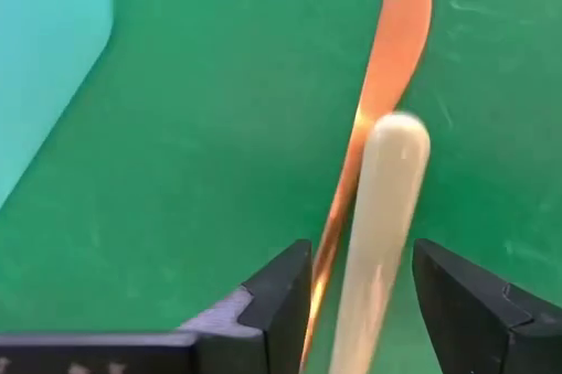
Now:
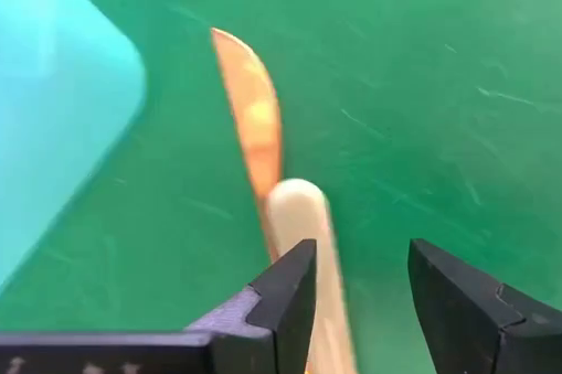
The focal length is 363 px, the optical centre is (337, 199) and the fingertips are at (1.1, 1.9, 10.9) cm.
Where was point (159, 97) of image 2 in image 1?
[127, 25]
